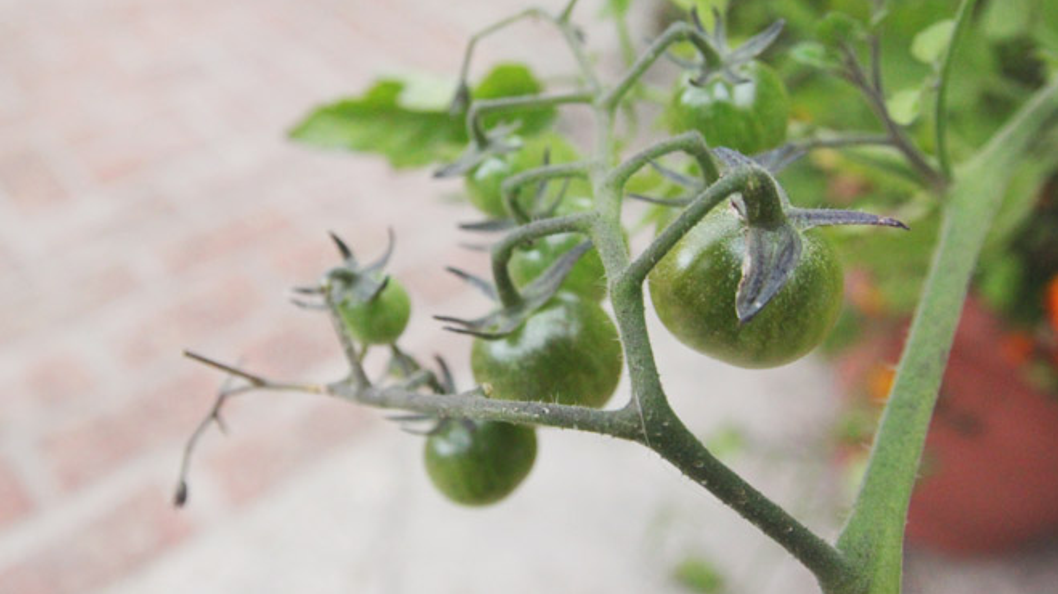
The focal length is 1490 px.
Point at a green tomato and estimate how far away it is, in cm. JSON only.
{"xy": [716, 284], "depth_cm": 20.2}
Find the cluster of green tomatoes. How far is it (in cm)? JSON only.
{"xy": [578, 297], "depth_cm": 22.7}
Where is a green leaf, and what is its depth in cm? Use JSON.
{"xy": [411, 117], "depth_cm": 30.7}
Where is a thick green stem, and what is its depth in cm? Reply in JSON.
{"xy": [925, 379], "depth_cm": 22.1}
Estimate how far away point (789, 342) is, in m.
0.20
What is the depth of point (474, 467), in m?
0.23
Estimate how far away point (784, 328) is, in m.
0.20
